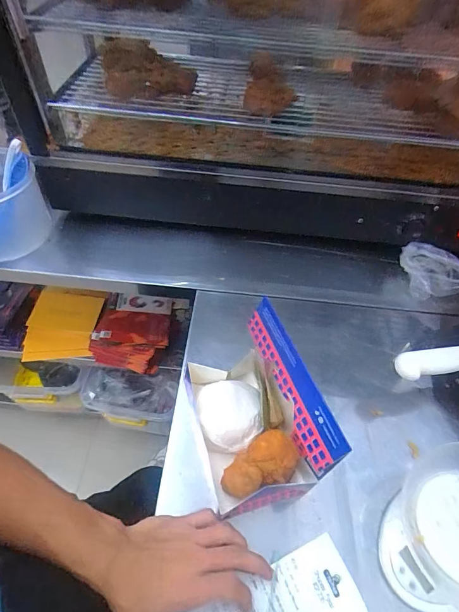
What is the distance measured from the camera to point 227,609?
358 mm

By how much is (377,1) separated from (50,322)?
91.1 cm

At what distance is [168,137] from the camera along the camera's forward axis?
648 millimetres

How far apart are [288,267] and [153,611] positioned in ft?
1.820

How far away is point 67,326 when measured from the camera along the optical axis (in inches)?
35.48

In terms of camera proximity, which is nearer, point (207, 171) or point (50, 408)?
point (207, 171)

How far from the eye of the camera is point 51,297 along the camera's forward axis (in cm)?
94.9

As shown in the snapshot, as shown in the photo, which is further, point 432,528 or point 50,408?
point 50,408

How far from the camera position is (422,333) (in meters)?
0.564

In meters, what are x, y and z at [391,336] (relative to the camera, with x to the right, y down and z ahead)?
(0.252, 0.047, 0.560)

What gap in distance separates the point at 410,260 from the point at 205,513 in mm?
505

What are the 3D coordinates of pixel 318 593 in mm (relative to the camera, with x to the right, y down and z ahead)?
(90, 291, 365)

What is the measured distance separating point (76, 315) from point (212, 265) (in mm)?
404

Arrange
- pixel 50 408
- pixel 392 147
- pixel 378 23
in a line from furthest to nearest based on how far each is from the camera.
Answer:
pixel 50 408 > pixel 392 147 > pixel 378 23

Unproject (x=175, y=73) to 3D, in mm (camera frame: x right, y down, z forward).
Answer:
(-89, -382, 593)

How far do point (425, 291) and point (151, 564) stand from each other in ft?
1.807

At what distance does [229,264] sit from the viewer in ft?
2.382

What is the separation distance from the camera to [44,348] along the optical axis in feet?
2.937

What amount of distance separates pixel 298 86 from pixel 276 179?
0.865 feet

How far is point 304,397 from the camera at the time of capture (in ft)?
1.139

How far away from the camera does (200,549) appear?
0.356m

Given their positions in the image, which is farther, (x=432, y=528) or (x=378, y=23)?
(x=378, y=23)

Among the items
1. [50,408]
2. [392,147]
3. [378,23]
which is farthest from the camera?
[50,408]
